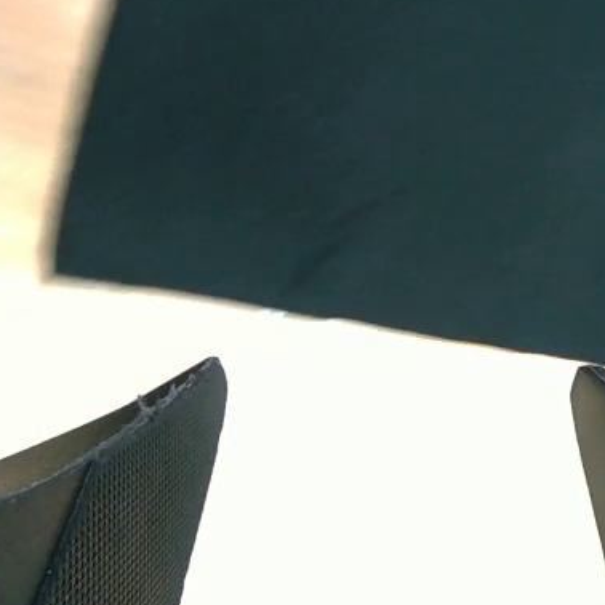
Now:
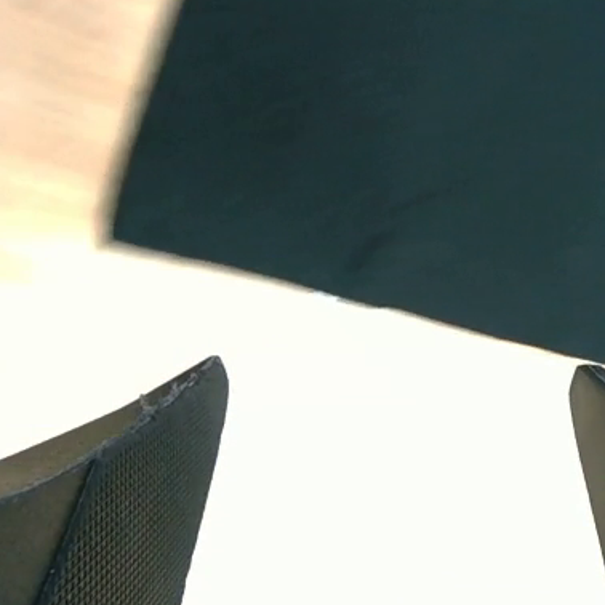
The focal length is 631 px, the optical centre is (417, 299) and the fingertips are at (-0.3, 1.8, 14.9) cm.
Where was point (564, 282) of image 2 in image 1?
[512, 281]
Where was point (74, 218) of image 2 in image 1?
[16, 256]
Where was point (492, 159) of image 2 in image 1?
[429, 168]
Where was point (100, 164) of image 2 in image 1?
[37, 204]
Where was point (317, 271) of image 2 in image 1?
[263, 288]
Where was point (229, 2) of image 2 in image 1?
[154, 37]
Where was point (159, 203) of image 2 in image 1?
[101, 234]
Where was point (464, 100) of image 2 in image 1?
[397, 113]
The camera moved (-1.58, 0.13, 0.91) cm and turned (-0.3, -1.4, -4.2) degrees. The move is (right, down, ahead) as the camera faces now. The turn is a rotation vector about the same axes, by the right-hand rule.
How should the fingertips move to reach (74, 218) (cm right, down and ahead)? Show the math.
Match in image 1: (16, 256)
Lens distortion: small
With the camera's turn undone = (16, 256) rotated by (0.3, 1.4, 4.2) degrees = (41, 225)
Shift in x = 41 − 74 = -33 px
Pixels from centre = 41 − 417 = -376 px
Depth = (focal length × move right − pixels from centre × move ahead) / shift = (631 × (-1.58) − (-376) × 0.91) / (-33) = (-996.98 − (-342.16)) / (-33) = -654.82 / (-33) = 19.8 cm
Right of the camera = (x − centre x) × depth / focal length = (74 − 417) × 19.8 / 631 = -10.8 cm
Down from the camera = (y − centre y) × depth / focal length = (218 − 299) × 19.8 / 631 = -2.5 cm
From the fingertips = (right, down, depth) − fingertips = (-10.8, -2.5, 19.8) − (-0.3, 1.8, 14.9) = (-10.5, -4.3, 4.9) cm
Between the fingers? no
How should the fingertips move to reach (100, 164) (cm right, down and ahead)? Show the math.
Match in image 1: (37, 204)
Lens distortion: small
With the camera's turn undone = (37, 204) rotated by (0.3, 1.4, 4.2) degrees = (65, 175)
Shift in x = 65 − 100 = -35 px
Pixels from centre = 65 − 417 = -352 px
Depth = (focal length × move right − pixels from centre × move ahead) / shift = (631 × (-1.58) − (-352) × 0.91) / (-35) = (-996.98 − (-320.32)) / (-35) = -676.66 / (-35) = 19.3 cm
Right of the camera = (x − centre x) × depth / focal length = (100 − 417) × 19.3 / 631 = -9.7 cm
Down from the camera = (y − centre y) × depth / focal length = (164 − 299) × 19.3 / 631 = -4.1 cm
From the fingertips = (right, down, depth) − fingertips = (-9.7, -4.1, 19.3) − (-0.3, 1.8, 14.9) = (-9.4, -5.9, 4.4) cm
Between the fingers? no
